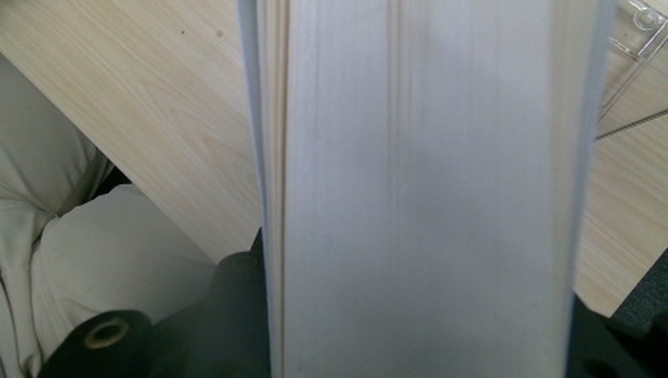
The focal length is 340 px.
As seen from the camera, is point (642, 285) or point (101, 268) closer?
point (642, 285)

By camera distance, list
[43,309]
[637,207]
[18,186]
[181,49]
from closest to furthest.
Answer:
[637,207] < [181,49] < [43,309] < [18,186]

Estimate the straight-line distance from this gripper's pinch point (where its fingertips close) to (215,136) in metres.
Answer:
0.226

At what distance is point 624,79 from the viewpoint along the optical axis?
0.915 ft

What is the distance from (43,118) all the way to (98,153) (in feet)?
0.230

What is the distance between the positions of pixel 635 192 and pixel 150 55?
42.9 cm

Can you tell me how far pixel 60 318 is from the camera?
354 mm

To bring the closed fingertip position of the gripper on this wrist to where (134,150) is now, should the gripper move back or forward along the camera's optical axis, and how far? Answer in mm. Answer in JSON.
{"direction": "forward", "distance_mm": 194}

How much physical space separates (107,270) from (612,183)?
0.477 m

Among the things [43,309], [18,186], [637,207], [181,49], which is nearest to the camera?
[637,207]

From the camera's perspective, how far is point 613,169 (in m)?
0.270

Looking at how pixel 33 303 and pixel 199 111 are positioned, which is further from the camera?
pixel 33 303

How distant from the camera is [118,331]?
59mm

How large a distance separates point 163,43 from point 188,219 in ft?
0.546

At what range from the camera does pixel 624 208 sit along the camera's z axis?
26.5 cm

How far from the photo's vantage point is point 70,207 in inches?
18.07

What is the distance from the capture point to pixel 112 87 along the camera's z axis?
0.315 metres

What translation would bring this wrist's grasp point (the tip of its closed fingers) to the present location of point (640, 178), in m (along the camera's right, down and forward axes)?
(0.234, -0.017, 0.155)

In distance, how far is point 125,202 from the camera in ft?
1.343

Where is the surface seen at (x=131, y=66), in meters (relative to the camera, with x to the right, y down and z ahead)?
(-0.187, -0.114, 0.316)

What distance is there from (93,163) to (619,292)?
0.594 m

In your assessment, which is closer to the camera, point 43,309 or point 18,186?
point 43,309

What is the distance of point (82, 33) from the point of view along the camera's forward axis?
0.325 meters

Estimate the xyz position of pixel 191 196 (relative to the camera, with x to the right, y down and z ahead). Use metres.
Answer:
(-0.122, 0.005, 0.296)

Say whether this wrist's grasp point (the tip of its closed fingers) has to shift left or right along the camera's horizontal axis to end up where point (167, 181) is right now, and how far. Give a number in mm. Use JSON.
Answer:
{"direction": "left", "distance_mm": 154}

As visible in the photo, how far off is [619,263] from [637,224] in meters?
0.034

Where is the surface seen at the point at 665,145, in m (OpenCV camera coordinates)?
(0.263, -0.035, 0.268)
